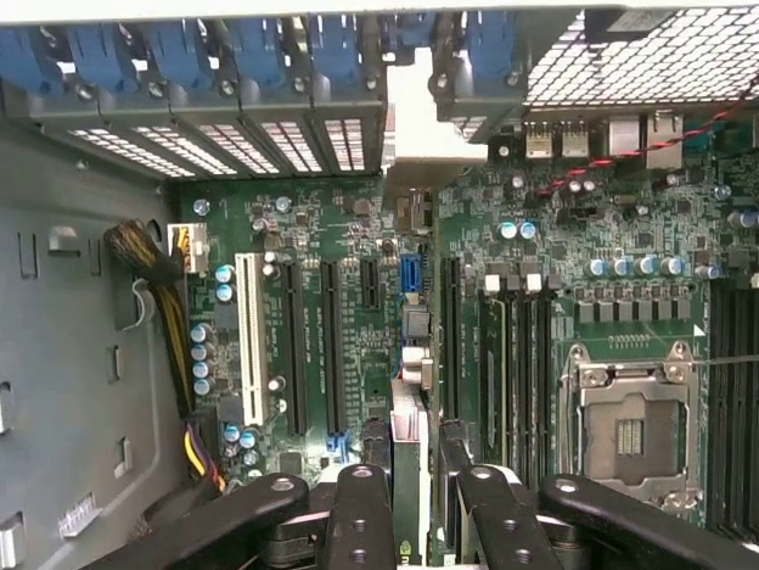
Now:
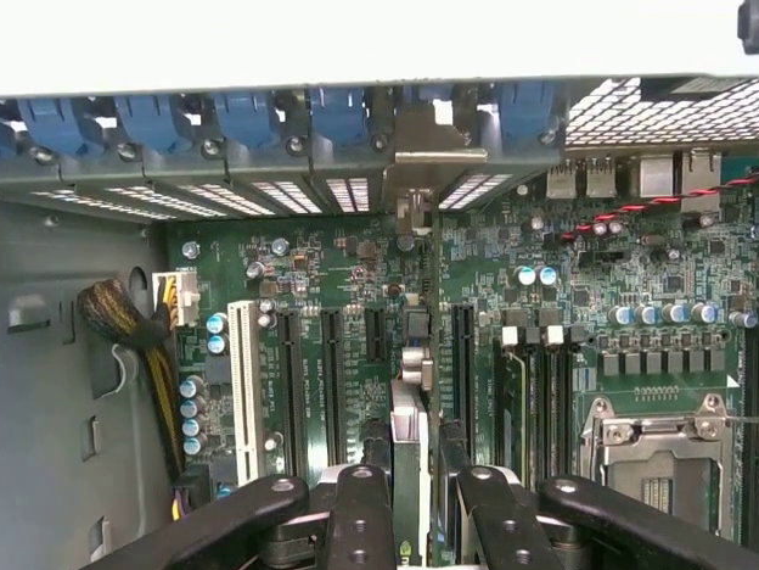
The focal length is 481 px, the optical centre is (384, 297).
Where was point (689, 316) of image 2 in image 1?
[658, 268]
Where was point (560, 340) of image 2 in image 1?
[538, 287]
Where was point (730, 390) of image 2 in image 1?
[696, 338]
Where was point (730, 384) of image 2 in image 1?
[696, 333]
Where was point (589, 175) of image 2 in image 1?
[564, 138]
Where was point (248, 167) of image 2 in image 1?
[259, 104]
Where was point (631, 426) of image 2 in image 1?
[606, 371]
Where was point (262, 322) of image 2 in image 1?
[266, 271]
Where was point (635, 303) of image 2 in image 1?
[609, 258]
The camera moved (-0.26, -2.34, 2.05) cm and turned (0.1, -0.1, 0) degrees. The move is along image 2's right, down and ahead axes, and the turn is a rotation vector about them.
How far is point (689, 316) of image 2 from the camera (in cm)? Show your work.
In image 1: (658, 268)
Lens distortion: small
Corrected for the turn = (658, 268) rotated by (-0.1, 0.1, 0) degrees = (659, 269)
Disparity in y = 269 − 316 = -47 px
Pixels from centre = 269 − 297 = -28 px
Depth = (focal length × move down − pixels from centre × move ahead) / disparity = (481 × (-2.34) − (-28) × 2.05) / (-47) = (-1125.54 − (-57.4)) / (-47) = -1068.14 / (-47) = 22.7 cm
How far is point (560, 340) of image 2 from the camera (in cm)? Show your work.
In image 1: (538, 287)
Lens distortion: small
Corrected for the turn = (538, 287) rotated by (-0.1, 0.1, 0) degrees = (539, 288)
Disparity in y = 288 − 340 = -52 px
Pixels from centre = 288 − 297 = -9 px
Depth = (focal length × move down − pixels from centre × move ahead) / disparity = (481 × (-2.34) − (-9) × 2.05) / (-52) = (-1125.54 − (-18.45)) / (-52) = -1107.09 / (-52) = 21.3 cm
